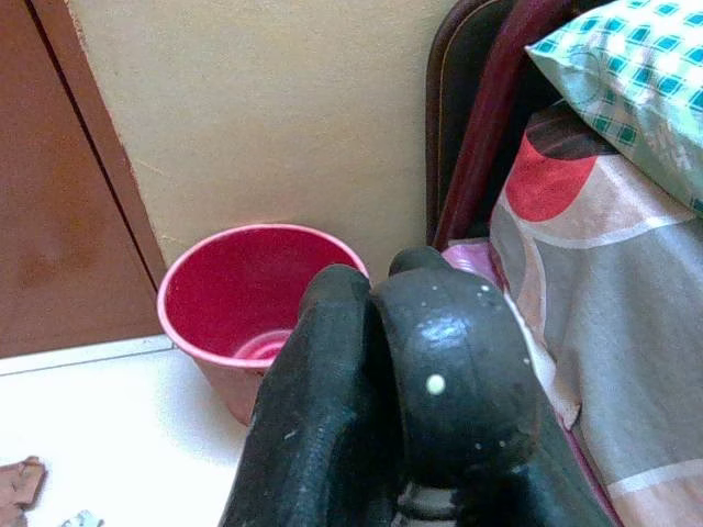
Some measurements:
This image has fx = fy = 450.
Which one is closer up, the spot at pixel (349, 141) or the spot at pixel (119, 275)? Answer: The spot at pixel (349, 141).
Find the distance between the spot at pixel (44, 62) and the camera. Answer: 490 mm.
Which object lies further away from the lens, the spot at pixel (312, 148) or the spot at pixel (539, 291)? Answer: The spot at pixel (312, 148).
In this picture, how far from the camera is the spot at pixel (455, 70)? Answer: 538 mm.
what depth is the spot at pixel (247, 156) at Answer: 611 mm.
